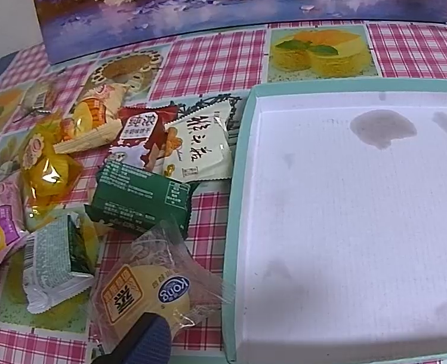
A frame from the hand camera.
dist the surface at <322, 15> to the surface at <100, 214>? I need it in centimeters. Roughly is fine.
35 centimeters.

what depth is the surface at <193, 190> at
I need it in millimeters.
281 millimeters.

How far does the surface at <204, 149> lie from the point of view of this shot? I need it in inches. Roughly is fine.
12 inches.

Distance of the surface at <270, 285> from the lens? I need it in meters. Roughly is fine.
0.23 meters.

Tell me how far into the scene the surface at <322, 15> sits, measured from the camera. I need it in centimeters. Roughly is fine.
42 centimeters.

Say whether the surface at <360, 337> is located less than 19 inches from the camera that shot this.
Yes.

